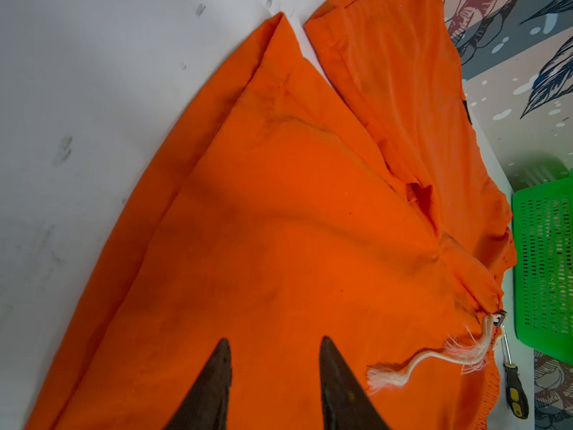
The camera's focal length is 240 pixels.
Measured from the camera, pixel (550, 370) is 25.2 inches away.
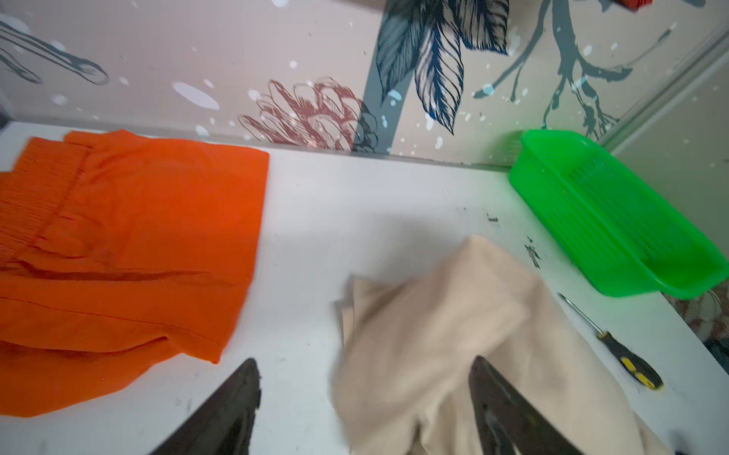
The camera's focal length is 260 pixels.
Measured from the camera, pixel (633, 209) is 22.3 inches away.
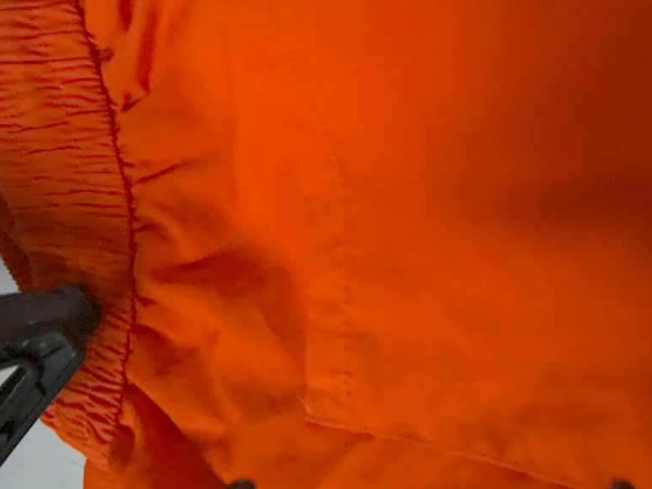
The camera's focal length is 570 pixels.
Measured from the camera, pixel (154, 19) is 7.3 inches away.
